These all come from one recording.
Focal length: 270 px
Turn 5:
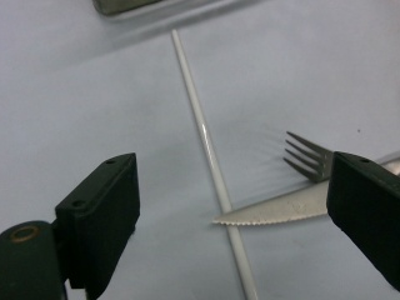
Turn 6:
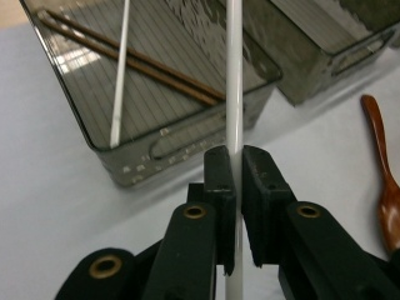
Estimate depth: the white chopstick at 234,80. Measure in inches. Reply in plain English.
From the lens, the white chopstick at 234,80 is about 4 in away.
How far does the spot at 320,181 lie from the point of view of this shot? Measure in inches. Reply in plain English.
Measured from the camera, the spot at 320,181 is 10 in away.
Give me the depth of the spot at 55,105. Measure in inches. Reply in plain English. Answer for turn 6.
The spot at 55,105 appears at a camera distance of 11 in.
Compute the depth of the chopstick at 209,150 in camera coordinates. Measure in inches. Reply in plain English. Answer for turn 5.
The camera sees the chopstick at 209,150 at a depth of 7 in.
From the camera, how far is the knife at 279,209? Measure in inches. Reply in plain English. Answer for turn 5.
The knife at 279,209 lies at roughly 6 in from the camera.
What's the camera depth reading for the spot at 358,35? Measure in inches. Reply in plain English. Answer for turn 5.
Measured from the camera, the spot at 358,35 is 8 in away.
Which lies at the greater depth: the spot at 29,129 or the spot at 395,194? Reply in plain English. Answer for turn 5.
Comparing the spot at 29,129 with the spot at 395,194, the object at greater depth is the spot at 29,129.
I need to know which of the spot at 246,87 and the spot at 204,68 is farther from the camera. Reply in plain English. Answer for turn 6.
In terms of distance to the camera, between the spot at 246,87 and the spot at 204,68 the larger belongs to the spot at 204,68.
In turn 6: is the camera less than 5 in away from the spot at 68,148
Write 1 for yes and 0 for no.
0
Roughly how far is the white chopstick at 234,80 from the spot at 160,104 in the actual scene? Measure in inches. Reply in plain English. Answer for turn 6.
The 3D distance between the white chopstick at 234,80 and the spot at 160,104 comes to 8 in.
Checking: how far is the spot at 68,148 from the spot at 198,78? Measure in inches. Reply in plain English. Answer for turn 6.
The actual distance between the spot at 68,148 and the spot at 198,78 is close to 6 in.
